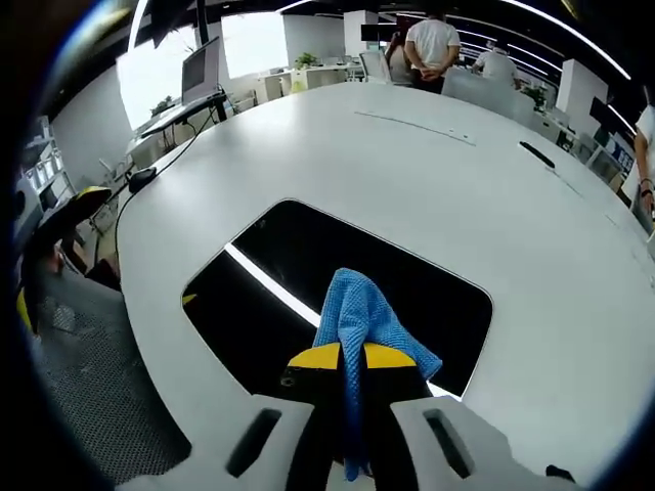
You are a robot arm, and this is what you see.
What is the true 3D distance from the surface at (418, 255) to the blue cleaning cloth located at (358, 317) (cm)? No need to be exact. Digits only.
9
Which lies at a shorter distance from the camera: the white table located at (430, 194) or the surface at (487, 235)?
surface at (487, 235)
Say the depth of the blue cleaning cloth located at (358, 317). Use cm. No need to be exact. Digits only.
11
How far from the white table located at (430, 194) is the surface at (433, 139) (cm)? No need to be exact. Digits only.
19
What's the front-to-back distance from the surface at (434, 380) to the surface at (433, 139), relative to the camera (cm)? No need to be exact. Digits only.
23
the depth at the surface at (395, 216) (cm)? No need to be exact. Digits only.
20
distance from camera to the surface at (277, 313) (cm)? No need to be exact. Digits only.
14
